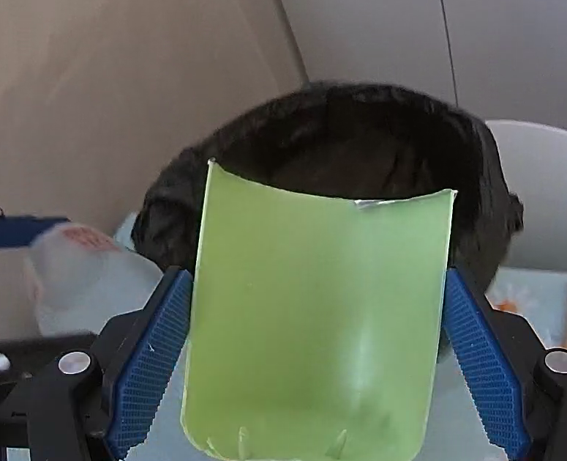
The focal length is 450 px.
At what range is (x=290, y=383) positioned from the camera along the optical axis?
0.116 m

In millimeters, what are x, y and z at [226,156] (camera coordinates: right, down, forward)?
(-48, -62, 374)

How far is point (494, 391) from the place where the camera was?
7.6 cm

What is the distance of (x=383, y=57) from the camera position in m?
1.278

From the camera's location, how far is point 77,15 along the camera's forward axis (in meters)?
0.559

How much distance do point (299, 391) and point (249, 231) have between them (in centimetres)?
4.5

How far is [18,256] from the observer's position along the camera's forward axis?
21.37 inches

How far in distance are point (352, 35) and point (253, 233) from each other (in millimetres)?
1298

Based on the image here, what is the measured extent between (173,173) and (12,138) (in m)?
0.327

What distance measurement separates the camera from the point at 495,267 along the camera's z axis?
24.0cm

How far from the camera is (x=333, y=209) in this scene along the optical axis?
0.119m

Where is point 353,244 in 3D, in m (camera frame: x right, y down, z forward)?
(0.018, 0.004, 0.117)

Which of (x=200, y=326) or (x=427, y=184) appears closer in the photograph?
(x=200, y=326)

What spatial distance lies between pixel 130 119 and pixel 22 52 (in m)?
0.218

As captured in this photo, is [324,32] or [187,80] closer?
[187,80]

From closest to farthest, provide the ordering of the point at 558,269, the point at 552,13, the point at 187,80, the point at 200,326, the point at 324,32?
1. the point at 200,326
2. the point at 558,269
3. the point at 187,80
4. the point at 552,13
5. the point at 324,32

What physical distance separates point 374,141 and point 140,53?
472 millimetres

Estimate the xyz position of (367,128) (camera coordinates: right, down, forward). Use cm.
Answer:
(7.4, -8.9, 38.6)

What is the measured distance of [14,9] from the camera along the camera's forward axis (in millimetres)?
475

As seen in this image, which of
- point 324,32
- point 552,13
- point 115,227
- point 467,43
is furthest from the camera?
point 324,32

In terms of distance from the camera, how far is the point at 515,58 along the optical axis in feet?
3.555

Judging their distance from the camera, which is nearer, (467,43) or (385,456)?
(385,456)

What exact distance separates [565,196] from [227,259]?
418 millimetres
